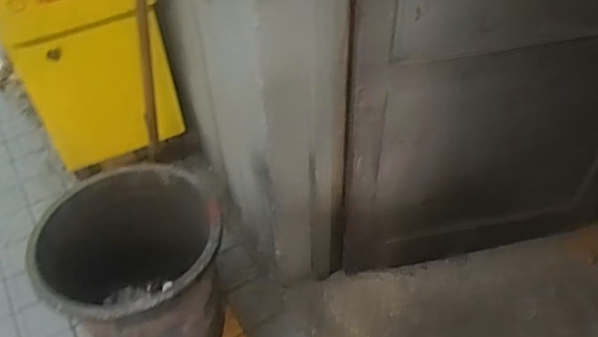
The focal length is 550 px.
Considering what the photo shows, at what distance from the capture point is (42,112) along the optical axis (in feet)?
5.754

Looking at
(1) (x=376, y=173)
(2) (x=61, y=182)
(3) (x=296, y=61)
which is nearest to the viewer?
(3) (x=296, y=61)

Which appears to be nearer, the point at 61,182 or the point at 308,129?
the point at 308,129

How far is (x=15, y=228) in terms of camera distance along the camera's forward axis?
1.944 m

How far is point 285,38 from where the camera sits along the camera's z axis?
3.686ft

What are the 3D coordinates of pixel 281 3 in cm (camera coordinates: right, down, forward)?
(-3.5, -31.7, 107.5)

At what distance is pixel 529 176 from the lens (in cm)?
170.0

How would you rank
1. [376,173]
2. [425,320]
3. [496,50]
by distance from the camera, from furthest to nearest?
[425,320] → [376,173] → [496,50]

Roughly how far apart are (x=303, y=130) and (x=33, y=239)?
28.35 inches

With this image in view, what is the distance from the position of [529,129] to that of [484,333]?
59.5cm

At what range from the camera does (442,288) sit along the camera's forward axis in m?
1.687

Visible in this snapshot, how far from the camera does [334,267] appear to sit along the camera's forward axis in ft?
5.584

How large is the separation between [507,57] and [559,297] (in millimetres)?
786

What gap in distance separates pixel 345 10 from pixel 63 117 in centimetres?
113.1

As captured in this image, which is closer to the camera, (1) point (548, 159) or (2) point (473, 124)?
(2) point (473, 124)

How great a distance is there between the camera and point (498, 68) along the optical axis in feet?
4.441

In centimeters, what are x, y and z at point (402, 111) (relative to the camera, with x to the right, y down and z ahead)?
(23.9, -13.3, 130.6)

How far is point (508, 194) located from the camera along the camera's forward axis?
5.645 ft

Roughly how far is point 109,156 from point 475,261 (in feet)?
4.397

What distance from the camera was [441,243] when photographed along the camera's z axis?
5.739ft

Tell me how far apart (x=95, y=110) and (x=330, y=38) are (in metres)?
1.069

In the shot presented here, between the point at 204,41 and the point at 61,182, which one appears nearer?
the point at 204,41

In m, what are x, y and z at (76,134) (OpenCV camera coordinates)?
(-0.779, -0.118, 1.872)
